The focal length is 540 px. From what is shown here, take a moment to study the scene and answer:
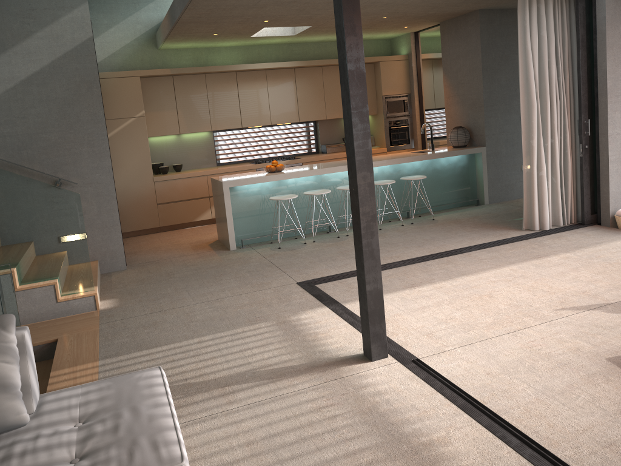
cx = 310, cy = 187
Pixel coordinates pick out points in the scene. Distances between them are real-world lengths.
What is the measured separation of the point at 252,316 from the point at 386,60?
21.4 feet

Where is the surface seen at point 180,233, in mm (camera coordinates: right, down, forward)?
(-2042, 711, 8415)

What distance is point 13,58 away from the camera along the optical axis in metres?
5.87

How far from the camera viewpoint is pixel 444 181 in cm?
824

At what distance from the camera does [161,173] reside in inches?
354

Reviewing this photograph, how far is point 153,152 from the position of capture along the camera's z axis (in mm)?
9052

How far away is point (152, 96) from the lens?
8.59 metres

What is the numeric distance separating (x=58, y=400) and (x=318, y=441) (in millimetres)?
1285

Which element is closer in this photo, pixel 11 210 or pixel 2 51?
pixel 11 210

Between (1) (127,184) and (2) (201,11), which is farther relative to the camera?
(1) (127,184)

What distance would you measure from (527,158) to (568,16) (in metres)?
1.74

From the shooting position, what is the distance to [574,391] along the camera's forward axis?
2976 millimetres

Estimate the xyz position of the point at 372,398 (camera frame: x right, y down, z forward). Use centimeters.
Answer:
(36, 120, 306)

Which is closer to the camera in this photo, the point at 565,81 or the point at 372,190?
the point at 372,190

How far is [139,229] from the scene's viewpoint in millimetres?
8483

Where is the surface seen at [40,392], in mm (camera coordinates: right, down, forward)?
(-1954, 1484, 3884)

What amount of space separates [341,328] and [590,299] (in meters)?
2.00

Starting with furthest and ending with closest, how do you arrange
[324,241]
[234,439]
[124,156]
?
1. [124,156]
2. [324,241]
3. [234,439]

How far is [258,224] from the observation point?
7222mm

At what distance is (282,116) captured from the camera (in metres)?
9.40

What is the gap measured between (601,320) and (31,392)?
3653 mm

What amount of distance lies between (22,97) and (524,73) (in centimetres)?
573

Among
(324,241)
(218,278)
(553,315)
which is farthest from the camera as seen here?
(324,241)
